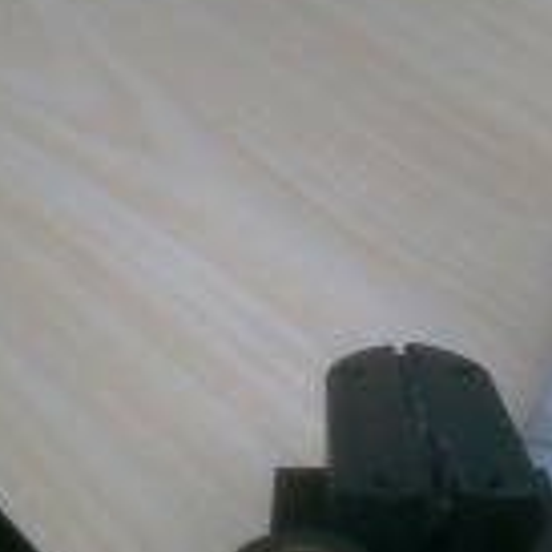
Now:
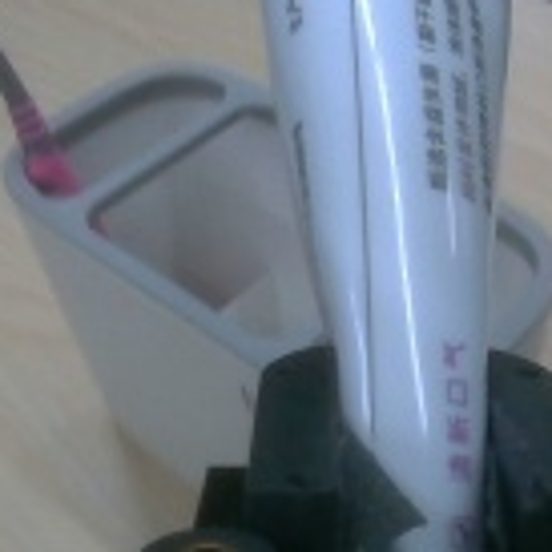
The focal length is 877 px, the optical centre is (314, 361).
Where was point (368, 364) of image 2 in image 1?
moved
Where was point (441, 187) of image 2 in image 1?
moved
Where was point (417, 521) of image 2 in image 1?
moved
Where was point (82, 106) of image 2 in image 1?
out of view
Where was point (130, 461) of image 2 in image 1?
out of view
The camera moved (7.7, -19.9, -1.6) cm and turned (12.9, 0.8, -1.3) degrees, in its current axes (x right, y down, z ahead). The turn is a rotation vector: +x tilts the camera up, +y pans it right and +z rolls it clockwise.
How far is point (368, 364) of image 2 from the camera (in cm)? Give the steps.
Match in image 1: it moved, so can't triangulate
Estimated depth ≈ 9.4 cm
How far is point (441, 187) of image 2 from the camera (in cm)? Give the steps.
Match in image 1: it moved, so can't triangulate
Estimated depth ≈ 9.7 cm
